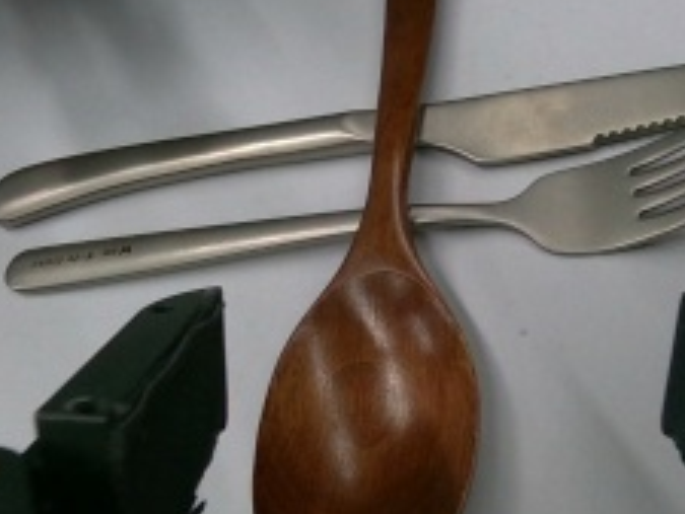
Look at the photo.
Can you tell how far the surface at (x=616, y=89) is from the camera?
6.1 inches
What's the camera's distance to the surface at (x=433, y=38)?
7.3 inches
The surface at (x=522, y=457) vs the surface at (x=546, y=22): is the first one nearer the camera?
Yes
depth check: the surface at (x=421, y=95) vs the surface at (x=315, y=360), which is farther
The surface at (x=421, y=95)
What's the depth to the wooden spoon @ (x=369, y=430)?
4.4 inches
